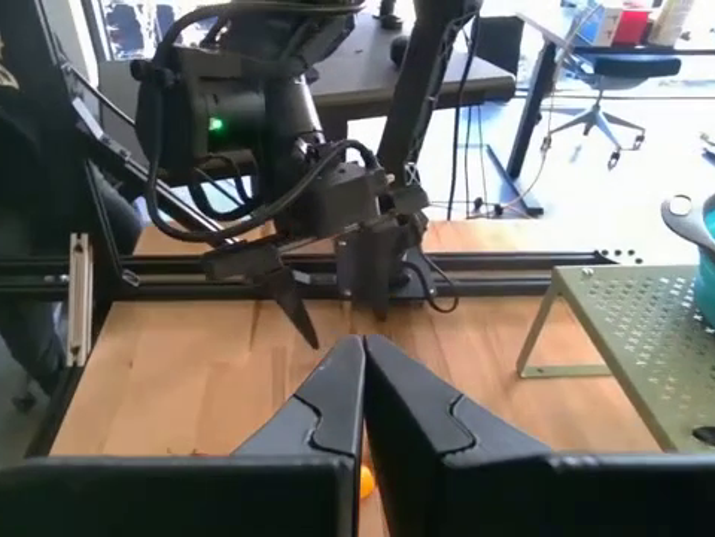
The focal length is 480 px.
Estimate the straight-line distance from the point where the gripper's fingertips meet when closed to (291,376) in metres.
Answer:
0.446

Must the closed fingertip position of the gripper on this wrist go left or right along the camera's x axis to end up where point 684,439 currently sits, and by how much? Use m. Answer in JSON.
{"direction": "right", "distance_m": 0.216}

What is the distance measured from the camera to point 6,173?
496mm

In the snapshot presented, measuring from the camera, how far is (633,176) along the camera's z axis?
2.873 meters

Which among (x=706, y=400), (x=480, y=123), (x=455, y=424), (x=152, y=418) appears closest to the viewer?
(x=455, y=424)

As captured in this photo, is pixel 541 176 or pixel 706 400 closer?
pixel 706 400

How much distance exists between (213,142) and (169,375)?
0.322 metres

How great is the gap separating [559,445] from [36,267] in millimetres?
658

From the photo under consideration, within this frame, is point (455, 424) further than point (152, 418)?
No

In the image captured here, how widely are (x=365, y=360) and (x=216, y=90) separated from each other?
0.261 meters

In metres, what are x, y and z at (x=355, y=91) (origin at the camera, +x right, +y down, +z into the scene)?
(-0.006, -0.312, 0.852)

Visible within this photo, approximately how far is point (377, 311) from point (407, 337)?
5.3 centimetres

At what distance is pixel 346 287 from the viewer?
631 mm

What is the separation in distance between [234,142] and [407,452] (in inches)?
11.13

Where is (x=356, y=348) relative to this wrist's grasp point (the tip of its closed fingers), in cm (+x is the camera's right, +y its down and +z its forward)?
(-0.3, -0.3, -1.4)

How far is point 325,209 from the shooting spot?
33.2cm

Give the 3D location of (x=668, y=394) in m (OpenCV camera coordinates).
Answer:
(0.225, 0.092, 0.365)

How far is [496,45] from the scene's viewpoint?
332.2 centimetres

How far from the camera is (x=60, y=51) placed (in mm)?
430

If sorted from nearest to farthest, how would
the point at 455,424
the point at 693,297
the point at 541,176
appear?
the point at 455,424 < the point at 693,297 < the point at 541,176

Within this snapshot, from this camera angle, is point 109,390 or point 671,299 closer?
point 671,299

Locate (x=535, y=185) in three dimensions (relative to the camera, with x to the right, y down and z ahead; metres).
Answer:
(0.962, -0.451, 2.695)

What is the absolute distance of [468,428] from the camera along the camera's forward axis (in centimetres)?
6.5

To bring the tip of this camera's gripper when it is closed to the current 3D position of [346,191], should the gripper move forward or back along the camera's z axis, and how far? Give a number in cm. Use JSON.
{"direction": "forward", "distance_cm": 21.9}

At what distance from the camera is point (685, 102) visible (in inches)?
147.31

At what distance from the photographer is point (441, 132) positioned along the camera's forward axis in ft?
10.409

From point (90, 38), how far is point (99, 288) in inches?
122.49
